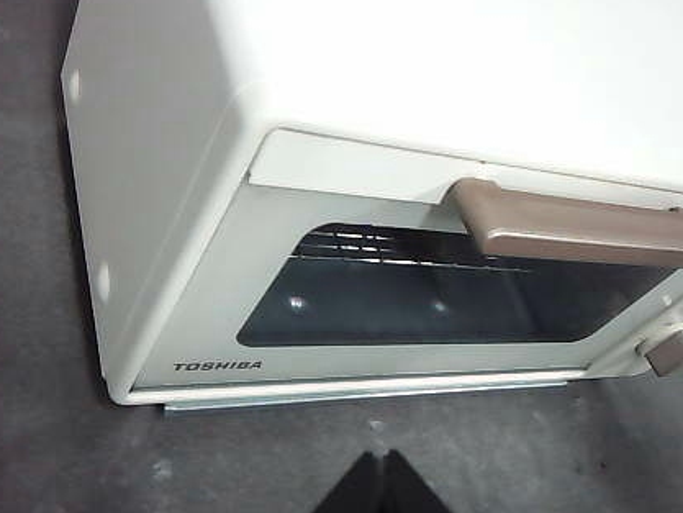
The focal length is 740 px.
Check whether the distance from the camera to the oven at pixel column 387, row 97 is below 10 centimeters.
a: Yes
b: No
b
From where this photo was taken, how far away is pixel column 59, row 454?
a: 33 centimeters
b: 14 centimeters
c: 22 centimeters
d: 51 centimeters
a
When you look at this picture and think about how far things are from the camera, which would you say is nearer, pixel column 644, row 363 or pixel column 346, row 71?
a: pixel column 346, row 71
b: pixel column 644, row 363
a
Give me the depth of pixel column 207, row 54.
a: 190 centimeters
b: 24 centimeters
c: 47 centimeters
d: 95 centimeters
b
